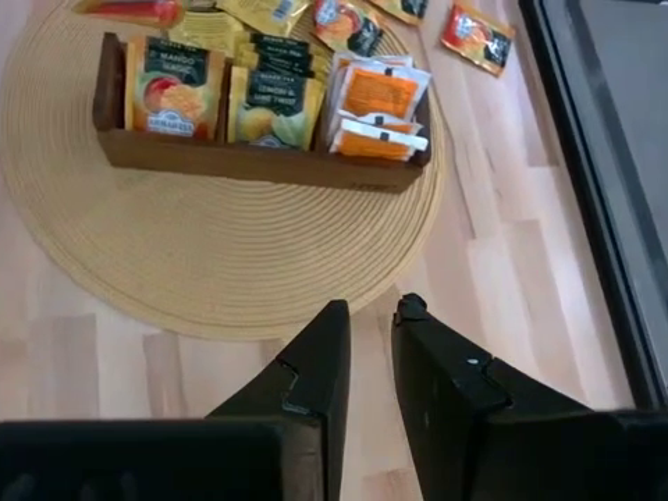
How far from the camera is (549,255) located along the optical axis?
0.43m

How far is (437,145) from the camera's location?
432mm

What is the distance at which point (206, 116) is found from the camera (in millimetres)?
326

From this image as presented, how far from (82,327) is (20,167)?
0.424ft

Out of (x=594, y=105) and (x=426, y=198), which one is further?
(x=594, y=105)

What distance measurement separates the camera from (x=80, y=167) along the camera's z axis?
1.128 feet

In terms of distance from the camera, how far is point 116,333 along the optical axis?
323 mm

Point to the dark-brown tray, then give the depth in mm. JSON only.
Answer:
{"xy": [256, 156], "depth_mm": 338}

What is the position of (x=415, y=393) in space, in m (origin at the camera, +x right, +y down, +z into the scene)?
(0.015, 0.027, 0.086)

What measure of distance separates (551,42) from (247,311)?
0.43 metres

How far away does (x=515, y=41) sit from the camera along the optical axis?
1.625 feet

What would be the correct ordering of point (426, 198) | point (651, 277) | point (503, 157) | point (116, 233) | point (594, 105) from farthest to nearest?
point (594, 105) > point (651, 277) > point (503, 157) > point (426, 198) > point (116, 233)

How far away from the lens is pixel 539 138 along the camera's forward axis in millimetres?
467

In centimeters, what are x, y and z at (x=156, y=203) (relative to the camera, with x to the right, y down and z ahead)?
(-13.7, -3.6, 35.1)

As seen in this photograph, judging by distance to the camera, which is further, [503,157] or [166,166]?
[503,157]

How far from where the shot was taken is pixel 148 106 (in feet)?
1.04

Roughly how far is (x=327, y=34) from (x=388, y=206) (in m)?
0.17

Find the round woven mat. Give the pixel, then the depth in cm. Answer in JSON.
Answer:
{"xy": [213, 265], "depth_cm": 35.1}

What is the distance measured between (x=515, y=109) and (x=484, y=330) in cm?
23.6
